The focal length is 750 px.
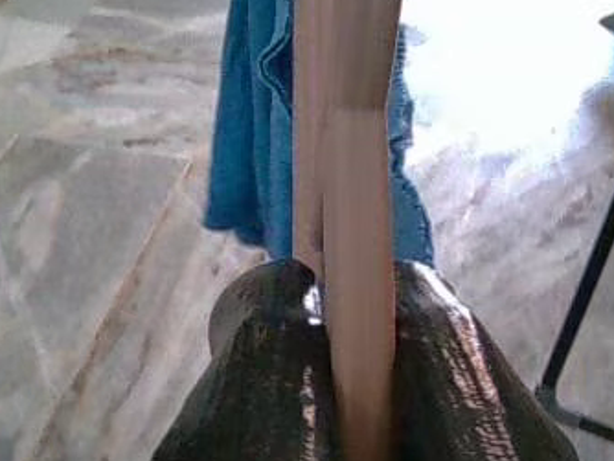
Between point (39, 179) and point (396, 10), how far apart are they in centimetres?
121.5

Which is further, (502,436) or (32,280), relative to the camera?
(32,280)

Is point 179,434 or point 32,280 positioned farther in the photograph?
point 32,280

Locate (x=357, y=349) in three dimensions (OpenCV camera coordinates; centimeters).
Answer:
(0.5, 1.1, 6.7)

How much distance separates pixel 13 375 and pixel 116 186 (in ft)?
1.20

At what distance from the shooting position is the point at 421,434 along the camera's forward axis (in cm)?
6.0

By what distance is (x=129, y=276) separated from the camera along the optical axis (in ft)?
3.49

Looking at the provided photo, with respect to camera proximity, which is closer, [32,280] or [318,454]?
[318,454]

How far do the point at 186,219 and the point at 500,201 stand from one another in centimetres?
49.4

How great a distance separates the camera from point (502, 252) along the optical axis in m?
1.10

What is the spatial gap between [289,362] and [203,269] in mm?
1022

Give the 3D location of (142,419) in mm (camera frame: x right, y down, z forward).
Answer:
(-201, 233, 903)

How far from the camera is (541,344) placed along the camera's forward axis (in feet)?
3.23

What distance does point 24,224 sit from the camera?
113.6 centimetres

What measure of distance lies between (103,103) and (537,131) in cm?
77.1

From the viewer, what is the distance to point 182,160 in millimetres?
1241

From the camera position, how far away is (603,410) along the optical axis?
91.4 centimetres

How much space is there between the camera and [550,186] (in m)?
1.21

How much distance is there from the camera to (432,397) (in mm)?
61

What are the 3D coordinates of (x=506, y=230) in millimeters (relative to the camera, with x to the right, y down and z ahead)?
(305, 1, 1136)
